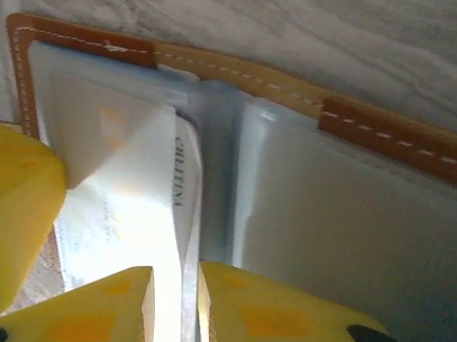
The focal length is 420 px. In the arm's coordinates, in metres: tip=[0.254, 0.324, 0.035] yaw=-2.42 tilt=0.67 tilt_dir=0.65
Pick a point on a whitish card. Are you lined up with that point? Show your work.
Whitish card: pixel (128, 190)
Where the gripper would land if it went straight down: (202, 258)
Gap right in the picture ≈ -0.023 m
Gap up in the picture ≈ 0.011 m
Picture right, in the arm's axes = (cos(yaw), sin(yaw)) = (cos(-2.42), sin(-2.42)) = (-0.751, -0.661)
Picture up, in the arm's axes = (-sin(yaw), cos(yaw)) = (0.661, -0.751)
Move = gap right × picture right + gap up × picture up = -0.023 × (-0.751, -0.661) + 0.011 × (0.661, -0.751) = (0.025, 0.007) m
Goal = tip + move = (0.254, 0.324) + (0.025, 0.007) = (0.279, 0.331) m
Length of the move = √(0.025² + 0.007²) = 0.026 m
Lined up (within 0.02 m)? 0.026 ≥ 0.02, so no
